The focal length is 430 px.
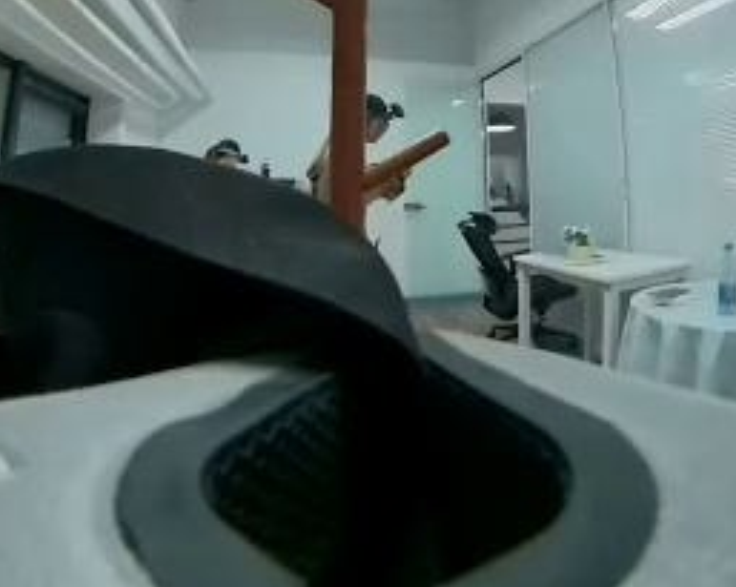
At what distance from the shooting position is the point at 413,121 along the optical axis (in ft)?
13.661

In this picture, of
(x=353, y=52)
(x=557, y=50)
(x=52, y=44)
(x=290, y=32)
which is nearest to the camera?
(x=353, y=52)

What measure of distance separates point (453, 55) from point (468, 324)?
2.807 m

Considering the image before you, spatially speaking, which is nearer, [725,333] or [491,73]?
[725,333]

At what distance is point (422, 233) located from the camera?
4428 mm

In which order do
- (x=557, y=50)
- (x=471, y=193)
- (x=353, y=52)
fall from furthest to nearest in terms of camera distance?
1. (x=471, y=193)
2. (x=557, y=50)
3. (x=353, y=52)

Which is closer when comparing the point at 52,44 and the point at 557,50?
the point at 52,44

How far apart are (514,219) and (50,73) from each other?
4117 mm

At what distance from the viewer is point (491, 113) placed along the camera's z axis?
418.7 cm

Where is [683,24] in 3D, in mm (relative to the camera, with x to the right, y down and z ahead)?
(1717, -1286, 1653)

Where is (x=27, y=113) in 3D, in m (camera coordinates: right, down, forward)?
(-2.088, -0.899, 2.090)

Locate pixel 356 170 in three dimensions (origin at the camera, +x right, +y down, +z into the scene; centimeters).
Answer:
(-1.1, -10.5, 36.8)

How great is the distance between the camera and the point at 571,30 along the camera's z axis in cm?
252.8

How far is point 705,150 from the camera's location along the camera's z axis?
1776mm

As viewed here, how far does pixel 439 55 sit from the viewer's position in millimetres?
4062

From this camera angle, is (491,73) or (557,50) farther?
(491,73)

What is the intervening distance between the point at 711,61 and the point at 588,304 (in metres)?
1.695

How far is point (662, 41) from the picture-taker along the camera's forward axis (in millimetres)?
1818

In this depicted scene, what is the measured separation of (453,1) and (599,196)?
294.7cm

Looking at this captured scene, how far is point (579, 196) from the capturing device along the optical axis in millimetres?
2858

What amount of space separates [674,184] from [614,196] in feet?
1.642

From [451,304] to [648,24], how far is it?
327.3 cm

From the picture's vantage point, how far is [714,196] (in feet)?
5.883
